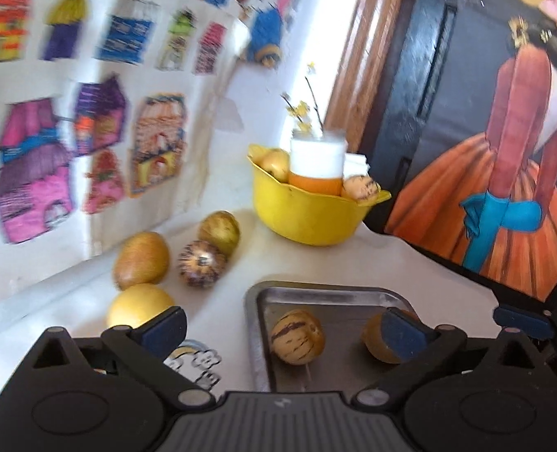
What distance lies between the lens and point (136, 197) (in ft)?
0.951

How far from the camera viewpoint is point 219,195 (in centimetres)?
45.4

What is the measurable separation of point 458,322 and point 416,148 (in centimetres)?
45.9

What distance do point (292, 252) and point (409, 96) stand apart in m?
0.499

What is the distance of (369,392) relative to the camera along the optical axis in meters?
0.060

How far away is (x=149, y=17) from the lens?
205 mm

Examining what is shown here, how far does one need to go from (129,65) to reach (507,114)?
0.770 meters

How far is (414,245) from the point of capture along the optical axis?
76.5 centimetres

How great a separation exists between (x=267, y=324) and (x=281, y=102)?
1.186 feet

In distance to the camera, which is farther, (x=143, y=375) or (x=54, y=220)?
(x=54, y=220)

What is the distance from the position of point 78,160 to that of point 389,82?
67.2 centimetres

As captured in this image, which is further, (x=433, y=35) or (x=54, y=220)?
(x=433, y=35)

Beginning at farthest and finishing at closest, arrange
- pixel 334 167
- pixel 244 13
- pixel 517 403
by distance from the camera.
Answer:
1. pixel 334 167
2. pixel 244 13
3. pixel 517 403

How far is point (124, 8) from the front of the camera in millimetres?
176

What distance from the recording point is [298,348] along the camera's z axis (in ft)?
0.769

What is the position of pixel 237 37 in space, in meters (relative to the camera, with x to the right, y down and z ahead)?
(-0.049, -0.223, 0.308)

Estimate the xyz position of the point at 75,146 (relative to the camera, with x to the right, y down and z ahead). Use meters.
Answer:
(-0.165, -0.066, 0.203)

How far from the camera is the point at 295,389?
9.09 inches

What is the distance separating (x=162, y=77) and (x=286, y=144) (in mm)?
303

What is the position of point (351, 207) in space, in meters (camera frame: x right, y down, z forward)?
(0.094, -0.024, 0.384)

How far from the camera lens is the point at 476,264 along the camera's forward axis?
707 millimetres

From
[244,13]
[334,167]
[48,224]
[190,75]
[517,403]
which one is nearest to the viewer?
[517,403]

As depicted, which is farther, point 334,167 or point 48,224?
point 334,167
